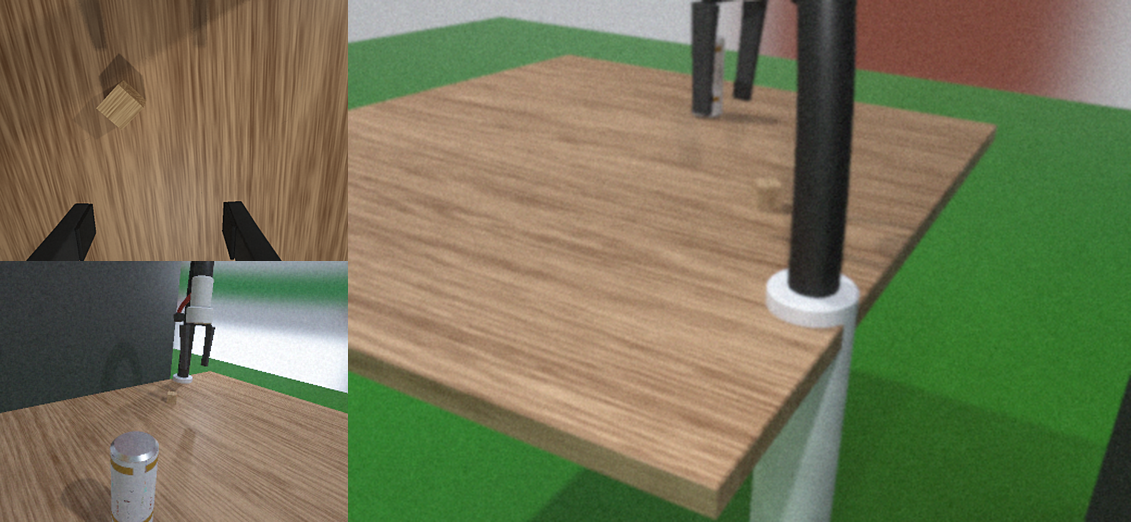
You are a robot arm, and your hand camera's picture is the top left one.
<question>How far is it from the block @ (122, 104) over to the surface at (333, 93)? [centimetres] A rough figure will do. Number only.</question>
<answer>22</answer>
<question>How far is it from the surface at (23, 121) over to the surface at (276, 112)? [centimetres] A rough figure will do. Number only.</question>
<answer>27</answer>
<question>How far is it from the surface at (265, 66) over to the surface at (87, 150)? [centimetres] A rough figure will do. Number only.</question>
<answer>21</answer>
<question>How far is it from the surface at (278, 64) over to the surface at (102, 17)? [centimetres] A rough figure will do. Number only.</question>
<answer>18</answer>
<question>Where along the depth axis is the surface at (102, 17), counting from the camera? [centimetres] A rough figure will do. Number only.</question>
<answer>23</answer>
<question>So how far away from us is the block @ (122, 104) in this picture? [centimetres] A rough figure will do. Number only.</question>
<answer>22</answer>
